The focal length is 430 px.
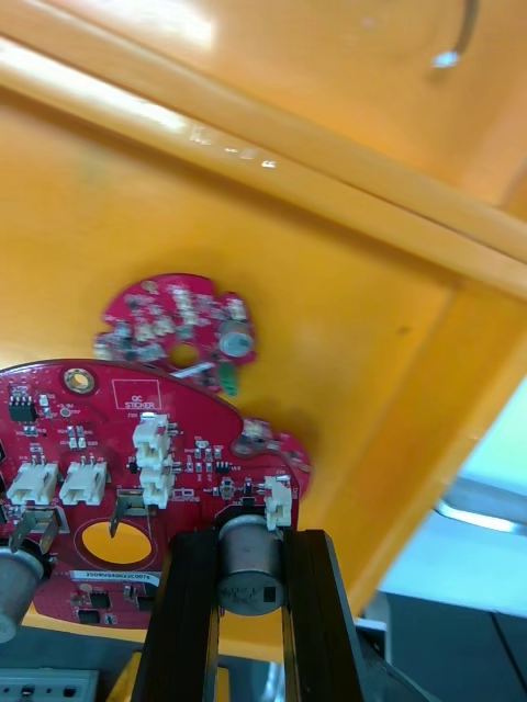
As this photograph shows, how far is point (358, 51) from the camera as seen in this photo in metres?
0.21

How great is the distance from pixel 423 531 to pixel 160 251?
313mm

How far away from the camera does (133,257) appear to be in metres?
0.24

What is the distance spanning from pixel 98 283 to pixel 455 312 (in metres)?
0.21

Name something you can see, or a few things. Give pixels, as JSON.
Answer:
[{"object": "circuit board", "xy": [109, 461]}]

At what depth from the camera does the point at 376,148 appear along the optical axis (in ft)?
0.76

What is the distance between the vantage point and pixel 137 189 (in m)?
0.23

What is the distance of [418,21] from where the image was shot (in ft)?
0.68

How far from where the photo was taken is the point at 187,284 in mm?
237

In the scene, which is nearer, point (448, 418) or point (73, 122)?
point (73, 122)

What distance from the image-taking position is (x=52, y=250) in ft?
0.78

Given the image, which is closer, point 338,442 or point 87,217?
point 87,217

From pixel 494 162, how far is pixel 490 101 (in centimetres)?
3.2

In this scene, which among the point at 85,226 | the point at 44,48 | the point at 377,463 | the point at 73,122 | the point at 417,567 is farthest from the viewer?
the point at 417,567

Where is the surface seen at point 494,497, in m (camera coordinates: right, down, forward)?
(0.189, 0.123, 0.334)

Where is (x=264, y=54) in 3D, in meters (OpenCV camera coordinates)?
(0.005, -0.140, 0.208)

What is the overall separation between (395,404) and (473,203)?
15.2cm

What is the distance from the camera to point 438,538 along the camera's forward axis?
368 mm
